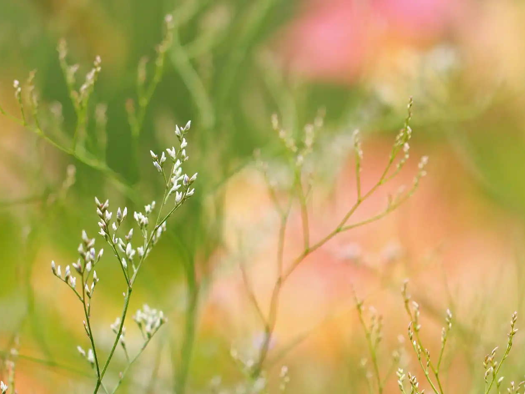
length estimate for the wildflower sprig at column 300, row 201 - 12 cm
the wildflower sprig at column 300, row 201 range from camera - 43 cm
